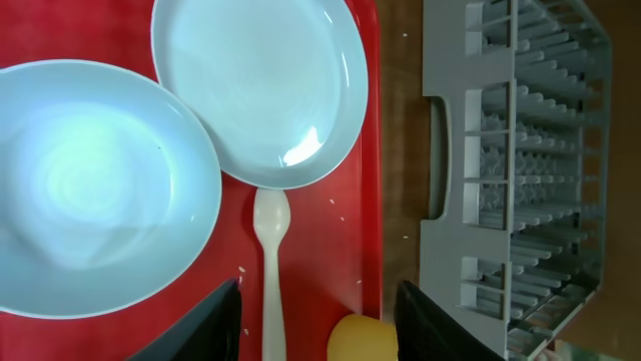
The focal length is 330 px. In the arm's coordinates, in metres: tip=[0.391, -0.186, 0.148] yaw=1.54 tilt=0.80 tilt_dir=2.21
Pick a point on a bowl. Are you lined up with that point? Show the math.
Bowl: at (90, 191)
Going straight down, the gripper lands at: (191, 239)
Error right in the image ≈ -0.046 m
Error up in the image ≈ 0.028 m
Image right, in the arm's axes = (cos(yaw), sin(yaw)) = (cos(1.54), sin(1.54)) = (0.031, 1.000)
Image up, in the arm's axes = (-sin(yaw), cos(yaw)) = (-1.000, 0.031)
Move = error right × image right + error up × image up = -0.046 × (0.031, 1.000) + 0.028 × (-1.000, 0.031) = (-0.029, -0.045) m
Goal = tip + move = (0.391, -0.186) + (-0.029, -0.045) = (0.362, -0.231) m
Distance to move = √((-0.029)² + (-0.045)²) = 0.054 m
Lined up (within 0.02 m)? 0.054 ≥ 0.02, so no
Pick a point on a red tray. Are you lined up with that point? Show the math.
Red tray: at (331, 250)
Going straight down, the gripper lands at: (191, 239)
Error right in the image ≈ 0.142 m
Error up in the image ≈ -0.032 m
Image right, in the arm's axes = (cos(yaw), sin(yaw)) = (cos(1.54), sin(1.54)) = (0.031, 1.000)
Image up, in the arm's axes = (-sin(yaw), cos(yaw)) = (-1.000, 0.031)
Move = error right × image right + error up × image up = 0.142 × (0.031, 1.000) + (-0.032) × (-1.000, 0.031) = (0.036, 0.141) m
Goal = tip + move = (0.391, -0.186) + (0.036, 0.141) = (0.427, -0.045) m
Distance to move = √(0.036² + 0.141²) = 0.146 m
Lined up (within 0.02 m)? 0.146 ≥ 0.02, so no
